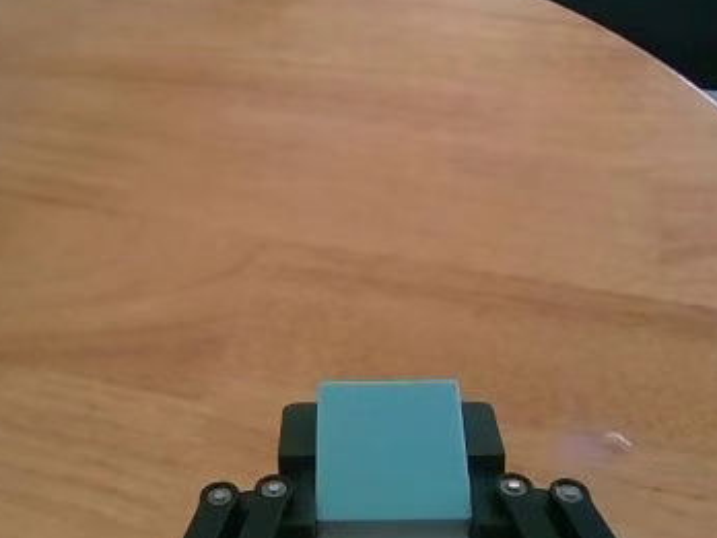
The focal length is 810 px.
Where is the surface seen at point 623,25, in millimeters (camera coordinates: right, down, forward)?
(320, -294, 965)

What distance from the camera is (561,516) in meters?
0.145

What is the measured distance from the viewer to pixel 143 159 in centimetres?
35.1

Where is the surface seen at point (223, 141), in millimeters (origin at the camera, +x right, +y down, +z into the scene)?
(-60, -57, 358)

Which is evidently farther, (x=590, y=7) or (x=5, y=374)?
(x=590, y=7)

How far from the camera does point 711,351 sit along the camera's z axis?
28.3cm

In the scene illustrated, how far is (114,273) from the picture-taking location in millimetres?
311

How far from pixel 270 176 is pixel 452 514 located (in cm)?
21.7

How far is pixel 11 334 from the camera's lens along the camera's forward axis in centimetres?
29.3

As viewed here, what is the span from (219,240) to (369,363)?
0.083 m

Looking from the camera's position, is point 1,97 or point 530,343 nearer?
point 530,343

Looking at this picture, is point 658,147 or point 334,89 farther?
point 334,89

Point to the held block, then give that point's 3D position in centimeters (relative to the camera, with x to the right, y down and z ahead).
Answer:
(390,460), at (0.6, 3.6, 15.7)

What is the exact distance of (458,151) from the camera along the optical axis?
0.350m

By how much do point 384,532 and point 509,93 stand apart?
0.265 meters

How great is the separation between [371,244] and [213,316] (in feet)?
0.221

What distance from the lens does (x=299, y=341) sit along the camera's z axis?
0.949 feet

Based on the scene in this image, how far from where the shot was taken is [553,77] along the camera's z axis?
38.1 cm
